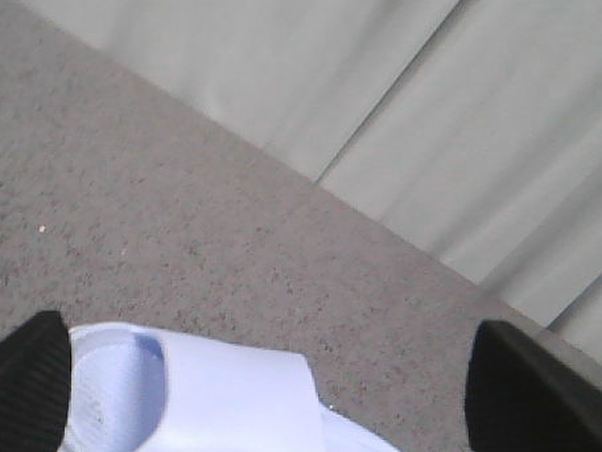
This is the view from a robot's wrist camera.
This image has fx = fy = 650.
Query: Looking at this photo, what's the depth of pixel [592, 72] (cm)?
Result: 69.2 cm.
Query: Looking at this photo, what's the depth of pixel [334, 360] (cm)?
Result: 47.6 cm.
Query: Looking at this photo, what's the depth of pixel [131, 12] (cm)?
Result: 59.4 cm.
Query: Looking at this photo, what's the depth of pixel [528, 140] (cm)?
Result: 72.8 cm.
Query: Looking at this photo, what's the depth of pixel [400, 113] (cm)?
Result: 67.1 cm.
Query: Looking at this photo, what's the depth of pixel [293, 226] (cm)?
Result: 58.9 cm.
